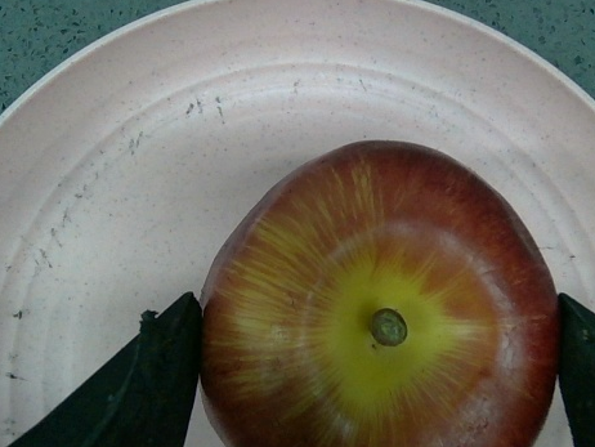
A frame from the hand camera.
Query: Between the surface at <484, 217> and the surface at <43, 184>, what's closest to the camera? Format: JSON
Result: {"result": "surface at <484, 217>"}
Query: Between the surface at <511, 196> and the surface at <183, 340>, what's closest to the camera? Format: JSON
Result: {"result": "surface at <183, 340>"}
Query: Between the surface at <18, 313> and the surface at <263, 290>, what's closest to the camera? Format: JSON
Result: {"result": "surface at <263, 290>"}
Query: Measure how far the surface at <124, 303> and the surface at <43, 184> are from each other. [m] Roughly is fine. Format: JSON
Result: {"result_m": 0.04}
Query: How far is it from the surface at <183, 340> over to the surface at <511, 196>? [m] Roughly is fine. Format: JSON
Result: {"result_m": 0.12}
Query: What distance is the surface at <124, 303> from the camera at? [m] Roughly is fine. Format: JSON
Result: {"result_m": 0.16}
